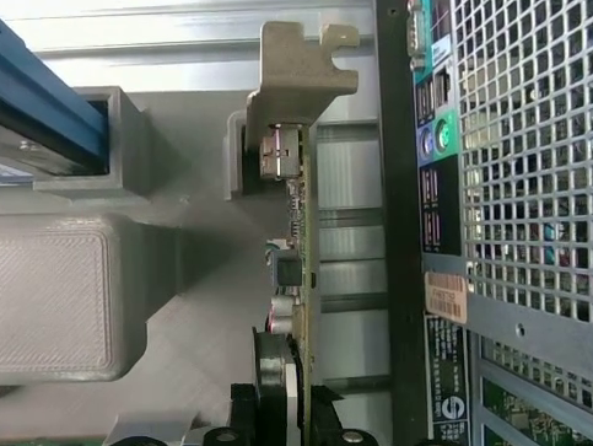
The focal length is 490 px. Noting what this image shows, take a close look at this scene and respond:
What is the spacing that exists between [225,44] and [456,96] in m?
0.108

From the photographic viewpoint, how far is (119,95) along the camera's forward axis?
0.582 ft

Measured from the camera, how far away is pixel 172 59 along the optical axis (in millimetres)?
224

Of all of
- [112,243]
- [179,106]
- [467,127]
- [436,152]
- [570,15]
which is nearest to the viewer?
[112,243]

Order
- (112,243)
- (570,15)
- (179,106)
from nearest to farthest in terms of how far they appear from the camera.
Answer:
(112,243)
(570,15)
(179,106)

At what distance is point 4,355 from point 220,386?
151mm

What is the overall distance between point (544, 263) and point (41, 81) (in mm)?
142

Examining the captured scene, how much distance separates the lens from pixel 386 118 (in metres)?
0.217

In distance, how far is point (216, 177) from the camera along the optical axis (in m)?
0.219

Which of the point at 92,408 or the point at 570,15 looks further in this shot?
the point at 92,408

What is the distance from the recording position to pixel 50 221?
77 millimetres

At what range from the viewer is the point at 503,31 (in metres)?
0.150

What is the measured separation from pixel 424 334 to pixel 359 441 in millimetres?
119

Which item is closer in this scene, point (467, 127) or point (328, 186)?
point (467, 127)

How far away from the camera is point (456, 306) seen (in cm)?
18.6

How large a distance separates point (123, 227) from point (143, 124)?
0.462 feet

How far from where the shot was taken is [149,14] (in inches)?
8.83

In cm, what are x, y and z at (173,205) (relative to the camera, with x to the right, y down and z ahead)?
(-5.6, -0.8, 21.7)

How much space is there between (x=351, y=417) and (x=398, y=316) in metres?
0.054

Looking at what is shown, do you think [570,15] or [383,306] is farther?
[383,306]

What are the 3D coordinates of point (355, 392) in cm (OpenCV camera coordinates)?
(2.8, 8.0, 22.7)

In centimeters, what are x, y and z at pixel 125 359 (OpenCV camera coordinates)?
(-3.0, 2.4, 8.1)

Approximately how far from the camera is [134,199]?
0.700 feet
